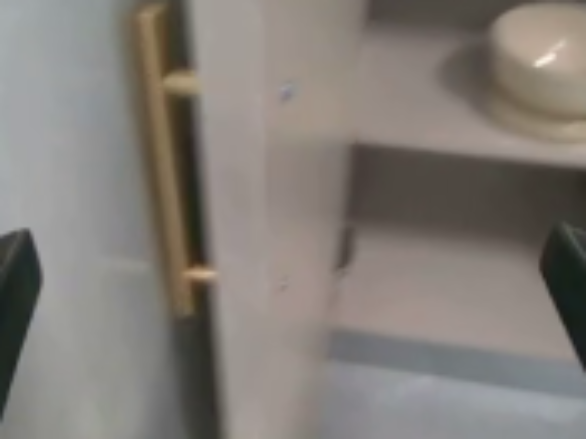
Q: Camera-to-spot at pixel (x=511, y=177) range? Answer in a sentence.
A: The camera sees the spot at pixel (x=511, y=177) at a depth of 43.2 inches.
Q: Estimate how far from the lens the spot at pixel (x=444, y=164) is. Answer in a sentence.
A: The picture puts the spot at pixel (x=444, y=164) at a depth of 43.5 inches.
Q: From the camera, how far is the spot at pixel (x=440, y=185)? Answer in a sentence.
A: Along the camera's viewing axis, the spot at pixel (x=440, y=185) is 42.7 inches out.
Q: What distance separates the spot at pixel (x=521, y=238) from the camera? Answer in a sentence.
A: The camera's distance to the spot at pixel (x=521, y=238) comes out to 40.0 inches.
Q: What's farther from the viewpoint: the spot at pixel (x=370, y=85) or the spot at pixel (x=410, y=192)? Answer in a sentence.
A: Between the spot at pixel (x=370, y=85) and the spot at pixel (x=410, y=192), the more distant from the lens is the spot at pixel (x=410, y=192).
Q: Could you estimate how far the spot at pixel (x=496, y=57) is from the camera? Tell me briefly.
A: The spot at pixel (x=496, y=57) sits 27.4 inches from the camera.
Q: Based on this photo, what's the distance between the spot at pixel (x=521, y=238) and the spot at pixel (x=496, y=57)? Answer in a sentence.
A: From the spot at pixel (x=521, y=238) to the spot at pixel (x=496, y=57) it is 15.4 inches.
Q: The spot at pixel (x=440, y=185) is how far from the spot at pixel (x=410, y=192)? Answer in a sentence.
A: Going straight from the spot at pixel (x=410, y=192) to the spot at pixel (x=440, y=185) covers 1.9 inches.
